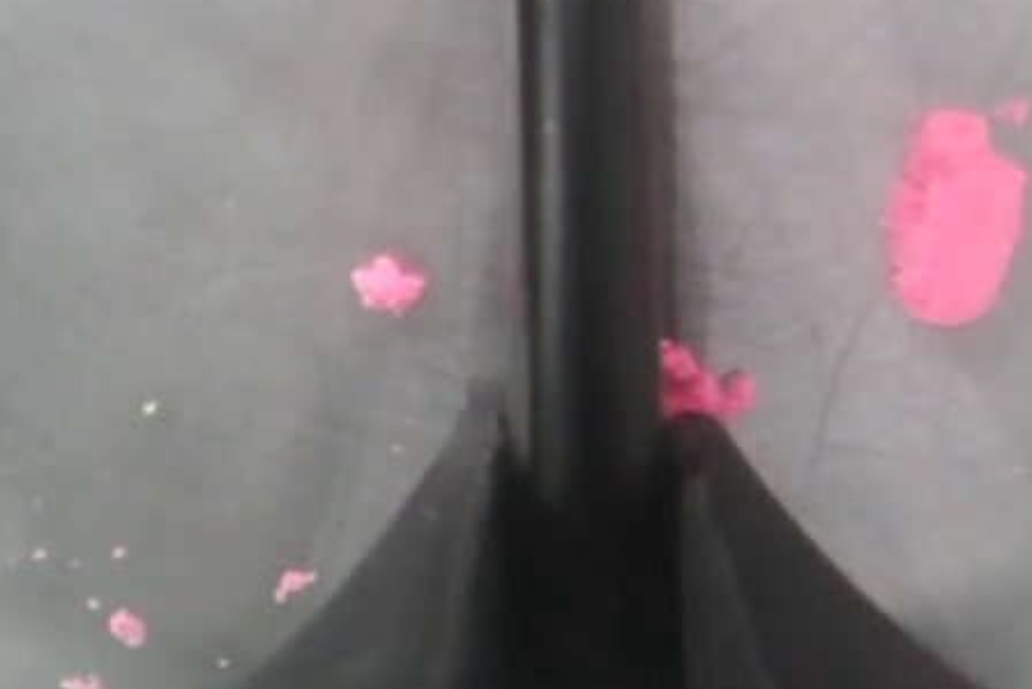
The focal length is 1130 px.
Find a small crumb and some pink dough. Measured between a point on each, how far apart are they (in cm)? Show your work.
Small crumb: pixel (291, 581), depth ≈ 12.5 cm
Pink dough: pixel (957, 201), depth ≈ 11.5 cm
Gap in the image plane ≈ 8.1 cm
Depth gap = 12.5 - 11.5 = 1.0 cm
Total distance = √(gap in the image plane² + depth gap²) = √(8.1² + 1.0²) = 8.2 cm
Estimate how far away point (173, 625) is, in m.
0.127
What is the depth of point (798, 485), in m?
0.121
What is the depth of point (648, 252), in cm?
11.0
